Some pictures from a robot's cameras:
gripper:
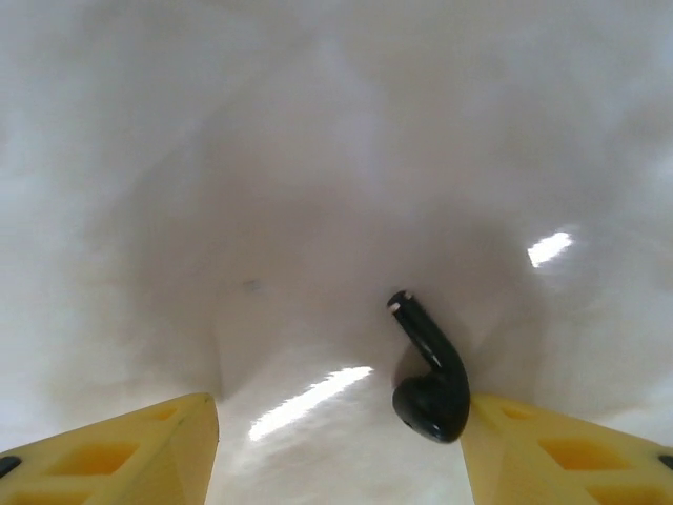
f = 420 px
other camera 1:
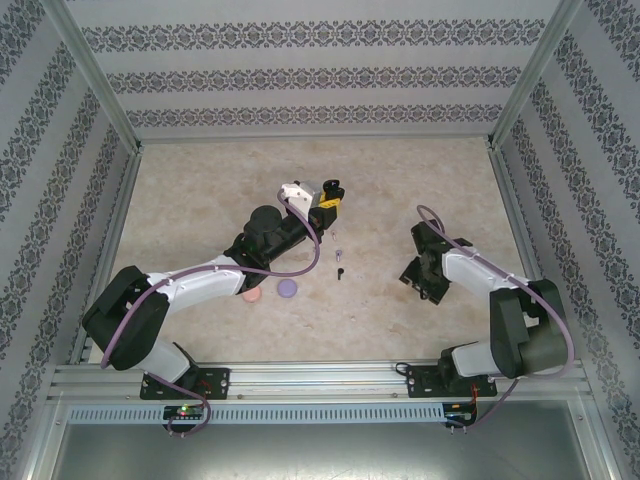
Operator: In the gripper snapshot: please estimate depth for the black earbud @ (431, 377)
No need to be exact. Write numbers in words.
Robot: Three inches.
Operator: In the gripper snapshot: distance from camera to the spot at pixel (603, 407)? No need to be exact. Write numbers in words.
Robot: Four inches.
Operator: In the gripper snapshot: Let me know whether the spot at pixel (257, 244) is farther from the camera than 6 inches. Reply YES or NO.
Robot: NO.
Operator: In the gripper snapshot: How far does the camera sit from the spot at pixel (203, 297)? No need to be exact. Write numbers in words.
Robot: Four inches.
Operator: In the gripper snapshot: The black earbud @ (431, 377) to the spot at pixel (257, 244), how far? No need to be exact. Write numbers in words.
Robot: Two inches.
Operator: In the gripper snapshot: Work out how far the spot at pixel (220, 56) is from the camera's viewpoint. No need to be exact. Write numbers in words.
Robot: Three inches.
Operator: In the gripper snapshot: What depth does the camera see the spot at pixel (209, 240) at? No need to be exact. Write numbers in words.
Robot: Three inches.
